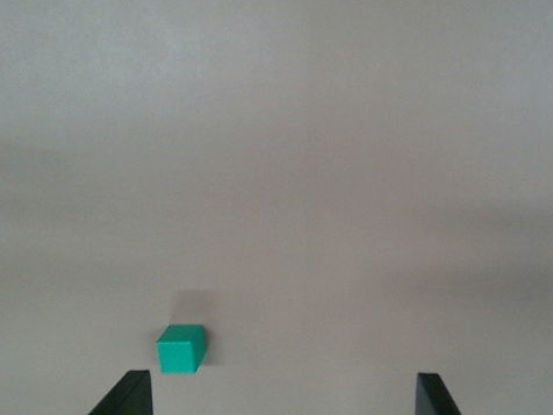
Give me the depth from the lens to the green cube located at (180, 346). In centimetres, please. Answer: 59.2 cm from the camera.
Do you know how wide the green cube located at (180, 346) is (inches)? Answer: Just about 2.5 in.
